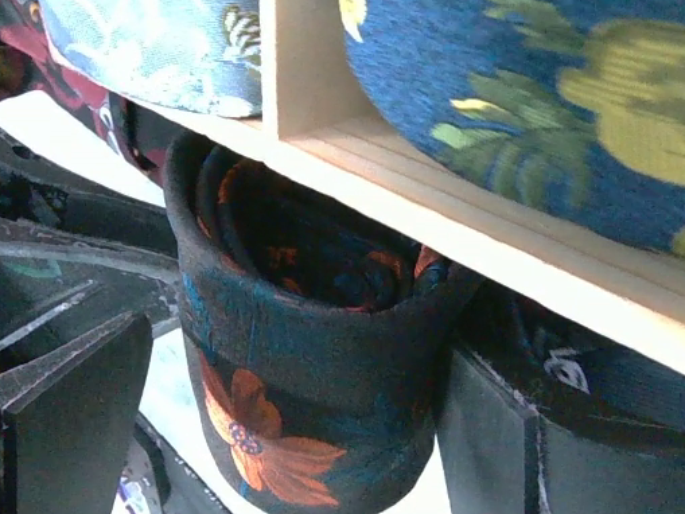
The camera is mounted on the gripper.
[INFO] more distant of the spot at x=61, y=450 / the spot at x=77, y=155: the spot at x=77, y=155
[INFO] more distant of the spot at x=51, y=151 / the spot at x=510, y=506: the spot at x=51, y=151
[INFO] more distant of the spot at x=302, y=104 / the spot at x=420, y=66: the spot at x=302, y=104
